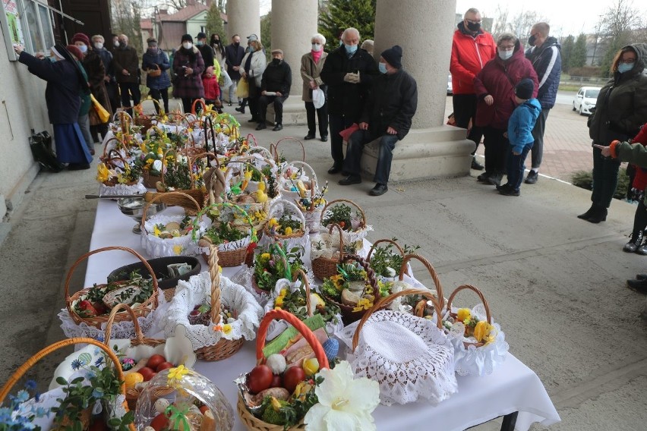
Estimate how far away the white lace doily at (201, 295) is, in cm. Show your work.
Edge pixels: (165, 313), (263, 313)
Actual size ≈ 36.8 cm
Apparent size = 263 - 165 = 98 px
Focal length ≈ 430 px
Distance = focal length · actual size / apparent size = 430 · 36.8 / 98 = 161.5 cm
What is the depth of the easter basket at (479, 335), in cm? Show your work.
Edge pixels: (462, 285), (486, 374)
Actual size ≈ 31.9 cm
Apparent size = √((486 - 462)² + (374 - 285)²) = 92 px
Distance = focal length · actual size / apparent size = 430 · 31.9 / 92 = 149.1 cm
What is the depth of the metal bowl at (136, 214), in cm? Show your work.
Edge pixels: (163, 203), (134, 233)
Actual size ≈ 26.1 cm
Apparent size = √((163 - 134)² + (233 - 203)²) = 42 px
Distance = focal length · actual size / apparent size = 430 · 26.1 / 42 = 267.2 cm
